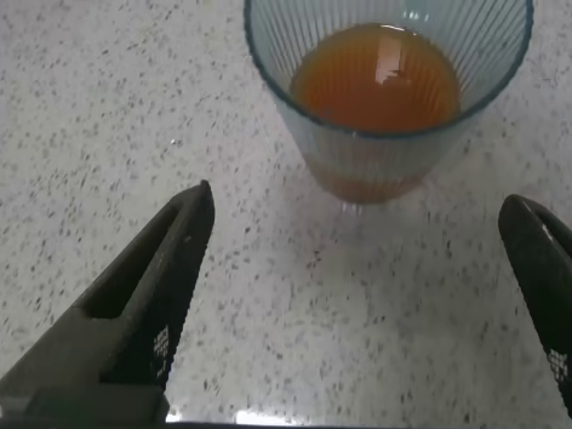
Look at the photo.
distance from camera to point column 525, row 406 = 177 mm.
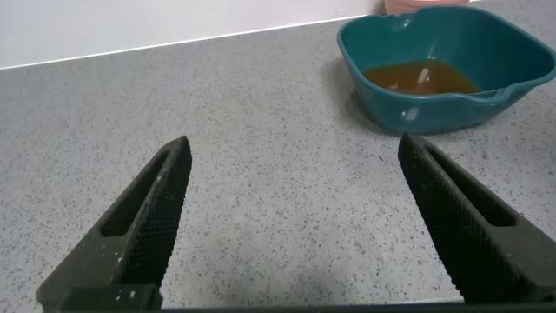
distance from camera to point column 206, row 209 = 303 mm.
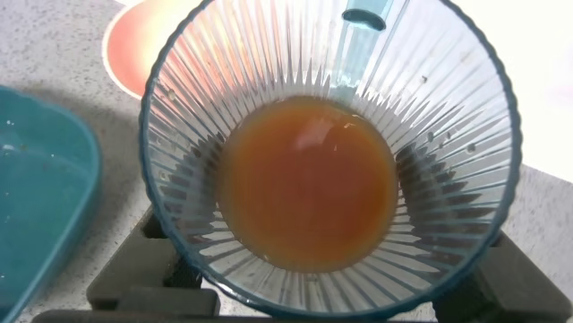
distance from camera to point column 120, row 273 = 70 mm.
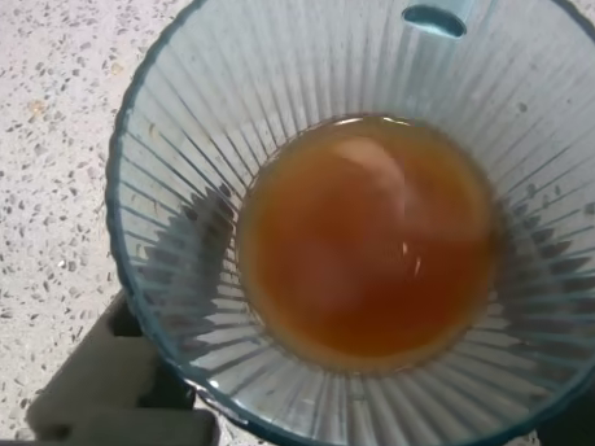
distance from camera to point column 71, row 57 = 206 mm.
